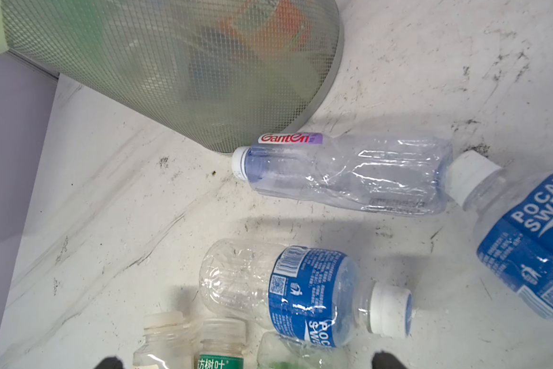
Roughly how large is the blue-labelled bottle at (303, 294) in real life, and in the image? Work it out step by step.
True span ≈ 16.1 cm
Edges: (200, 278), (412, 311)
Apparent span = √((412 − 200)² + (311 − 278)²) = 215 px
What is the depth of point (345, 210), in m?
0.285
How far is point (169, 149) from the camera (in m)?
0.449
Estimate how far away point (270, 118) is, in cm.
30.1
